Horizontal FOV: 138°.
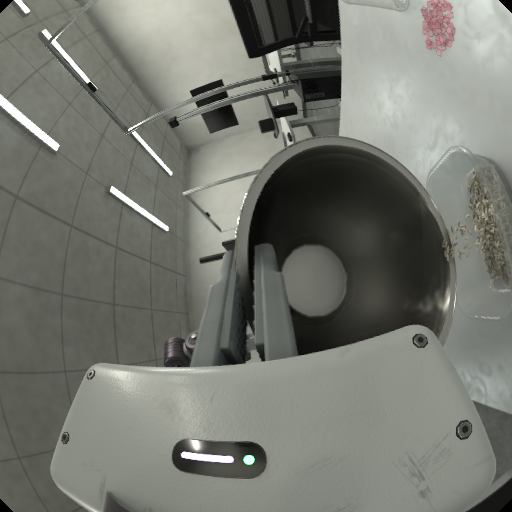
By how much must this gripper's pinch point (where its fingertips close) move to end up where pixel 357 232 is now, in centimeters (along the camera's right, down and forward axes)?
(12.2, -2.3, 8.2)

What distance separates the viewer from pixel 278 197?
174 millimetres

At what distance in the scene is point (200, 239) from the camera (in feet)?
11.203

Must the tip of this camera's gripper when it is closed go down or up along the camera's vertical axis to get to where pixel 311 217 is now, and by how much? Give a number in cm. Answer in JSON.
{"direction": "up", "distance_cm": 3.7}

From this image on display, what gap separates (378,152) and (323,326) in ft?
0.602

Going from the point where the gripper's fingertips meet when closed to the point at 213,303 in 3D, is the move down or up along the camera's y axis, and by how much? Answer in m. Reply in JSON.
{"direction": "down", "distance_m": 0.025}

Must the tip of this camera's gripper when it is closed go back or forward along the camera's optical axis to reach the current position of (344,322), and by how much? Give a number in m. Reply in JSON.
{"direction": "forward", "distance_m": 0.069}

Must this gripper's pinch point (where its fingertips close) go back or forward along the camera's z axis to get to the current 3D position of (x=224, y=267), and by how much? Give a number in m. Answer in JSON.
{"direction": "back", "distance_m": 0.035}

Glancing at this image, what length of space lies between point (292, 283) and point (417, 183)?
17.1 centimetres

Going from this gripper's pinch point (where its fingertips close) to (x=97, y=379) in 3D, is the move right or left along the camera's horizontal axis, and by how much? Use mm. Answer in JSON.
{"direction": "left", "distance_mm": 46}

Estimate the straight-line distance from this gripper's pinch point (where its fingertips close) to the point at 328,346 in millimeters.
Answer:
127

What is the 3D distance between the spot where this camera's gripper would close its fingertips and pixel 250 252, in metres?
0.013

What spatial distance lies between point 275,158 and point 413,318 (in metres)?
0.190

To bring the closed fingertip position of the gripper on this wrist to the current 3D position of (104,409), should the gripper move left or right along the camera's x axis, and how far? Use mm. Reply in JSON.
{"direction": "left", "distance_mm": 38}

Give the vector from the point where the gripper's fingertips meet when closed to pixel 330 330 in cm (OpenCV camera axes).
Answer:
(8.3, 8.5, 6.4)

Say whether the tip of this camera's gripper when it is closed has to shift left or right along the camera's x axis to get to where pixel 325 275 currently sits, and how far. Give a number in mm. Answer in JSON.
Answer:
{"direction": "right", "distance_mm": 86}

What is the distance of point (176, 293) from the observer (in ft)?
9.519

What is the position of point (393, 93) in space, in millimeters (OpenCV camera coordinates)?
(225, -266, 223)

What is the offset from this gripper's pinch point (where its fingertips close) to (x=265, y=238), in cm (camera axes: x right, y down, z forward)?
(1.2, -1.1, 5.0)

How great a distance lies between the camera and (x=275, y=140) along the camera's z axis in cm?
369.7
